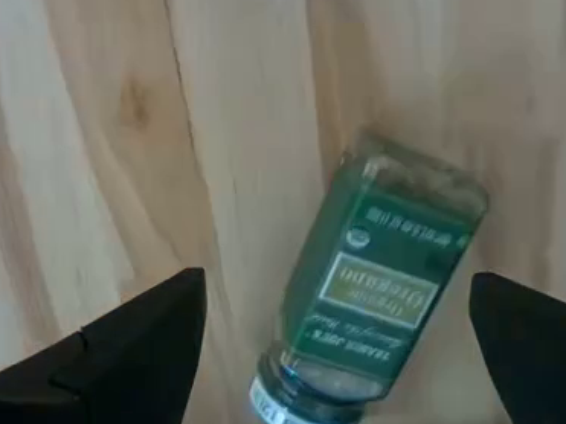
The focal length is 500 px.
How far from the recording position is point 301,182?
0.624 feet

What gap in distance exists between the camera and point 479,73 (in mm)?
178

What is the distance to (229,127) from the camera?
0.18 metres

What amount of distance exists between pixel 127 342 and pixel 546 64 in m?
0.17

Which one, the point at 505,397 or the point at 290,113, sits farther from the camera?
the point at 290,113

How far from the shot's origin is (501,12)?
170 mm

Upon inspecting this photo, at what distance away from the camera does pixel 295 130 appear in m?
0.18

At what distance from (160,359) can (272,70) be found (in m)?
0.12

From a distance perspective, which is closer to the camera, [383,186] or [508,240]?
[383,186]

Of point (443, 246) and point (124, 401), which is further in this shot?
point (443, 246)

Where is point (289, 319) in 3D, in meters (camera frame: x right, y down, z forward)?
(0.002, 0.039, 0.181)

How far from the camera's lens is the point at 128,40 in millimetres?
170

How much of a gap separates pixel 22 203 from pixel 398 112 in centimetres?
14.6

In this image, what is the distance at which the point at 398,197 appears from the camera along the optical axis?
0.15 m

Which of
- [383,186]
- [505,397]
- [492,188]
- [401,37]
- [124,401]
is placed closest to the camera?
[124,401]

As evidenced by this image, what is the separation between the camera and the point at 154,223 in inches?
7.65

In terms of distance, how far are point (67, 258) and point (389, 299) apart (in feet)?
0.41

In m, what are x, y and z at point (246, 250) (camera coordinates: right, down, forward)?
(-0.015, 0.016, 0.200)

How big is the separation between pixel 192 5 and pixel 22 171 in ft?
0.29

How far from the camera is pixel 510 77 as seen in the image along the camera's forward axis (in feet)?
0.58

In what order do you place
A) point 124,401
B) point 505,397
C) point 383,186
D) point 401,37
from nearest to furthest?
point 124,401
point 505,397
point 383,186
point 401,37

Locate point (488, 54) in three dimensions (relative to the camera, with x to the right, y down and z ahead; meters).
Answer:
(0.074, -0.057, 0.175)

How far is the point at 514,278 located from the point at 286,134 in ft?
0.38
